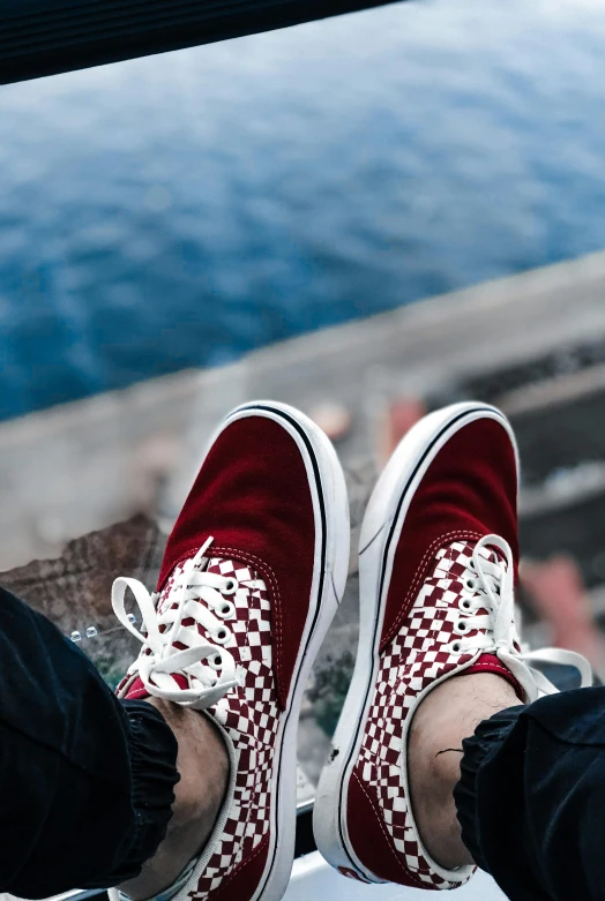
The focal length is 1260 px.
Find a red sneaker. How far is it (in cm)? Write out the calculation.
Position in the image: (421, 631)
Edges: (366, 880), (473, 403)
Size in the image = sqrt((473 - 366)^2 + (880 - 403)^2) = 489 px
Physical size: about 26.9 cm
Distance = focal length * physical size / size in the image = 1260 * 26.9 / 489 = 69.3 cm
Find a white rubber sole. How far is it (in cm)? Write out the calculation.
Position in the image: (372, 614)
Edges: (323, 856), (431, 413)
Size in the image = sqrt((431 - 323)^2 + (856 - 413)^2) = 456 px
Physical size: about 25.6 cm
Distance = focal length * physical size / size in the image = 1260 * 25.6 / 456 = 70.7 cm
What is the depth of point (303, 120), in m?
0.87
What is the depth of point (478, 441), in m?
0.74
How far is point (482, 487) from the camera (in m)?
0.74
